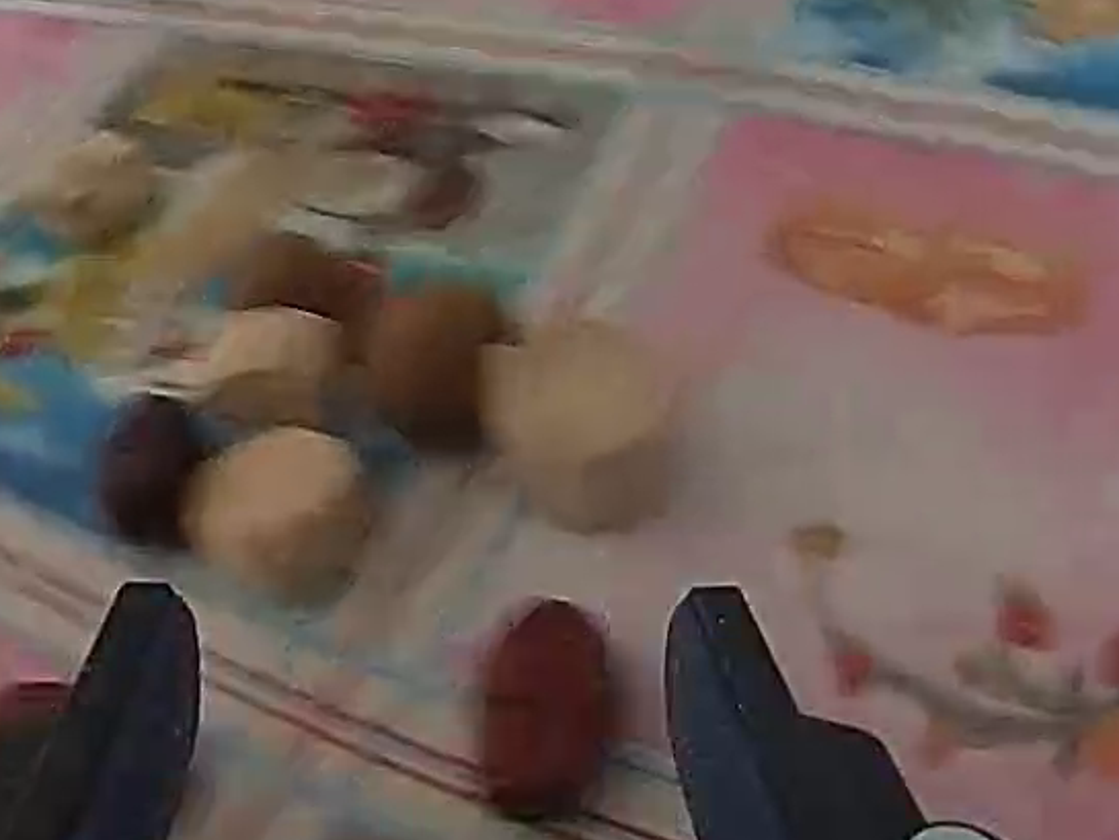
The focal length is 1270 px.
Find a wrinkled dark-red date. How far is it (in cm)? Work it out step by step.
Position in the image: (541, 707)
Edge pixels: (479, 710), (614, 710)
Apparent size = 614 - 479 = 135 px
Real size ≈ 1.7 cm
Depth = focal length · real size / apparent size = 1270 · 1.7 / 135 = 16.0 cm
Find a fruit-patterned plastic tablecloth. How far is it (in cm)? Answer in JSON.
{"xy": [1062, 335], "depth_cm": 18.6}
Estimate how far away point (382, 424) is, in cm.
20.2
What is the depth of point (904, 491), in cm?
17.4
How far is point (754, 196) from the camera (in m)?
0.224
